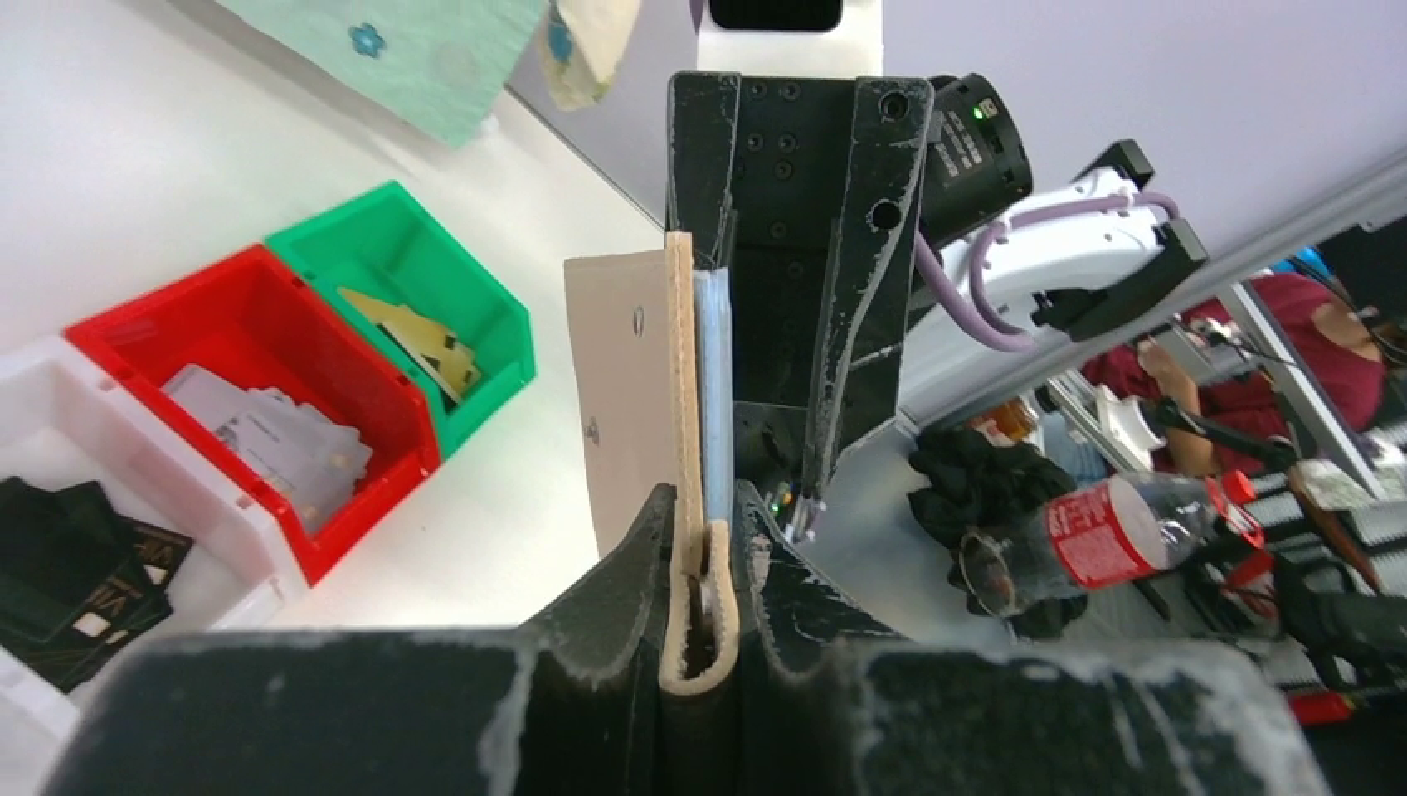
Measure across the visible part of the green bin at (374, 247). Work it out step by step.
Physical size ~ 18.0 cm
Opposite edges: (340, 207), (502, 405)
Size in pixels = sqrt((502 - 340)**2 + (405 - 207)**2) = 256 px
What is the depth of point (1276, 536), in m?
3.353
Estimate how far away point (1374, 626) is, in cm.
305.6
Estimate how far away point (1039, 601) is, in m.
0.873
